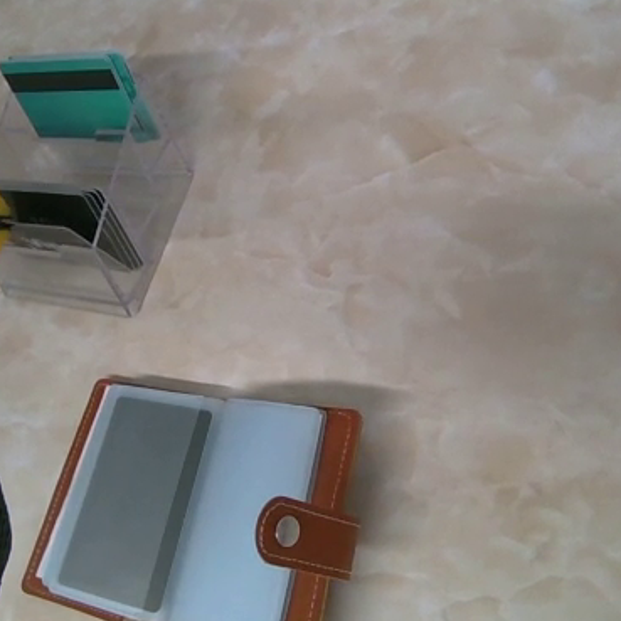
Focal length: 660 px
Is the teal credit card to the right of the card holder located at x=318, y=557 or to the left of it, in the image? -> left
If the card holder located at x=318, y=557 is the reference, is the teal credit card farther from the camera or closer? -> farther
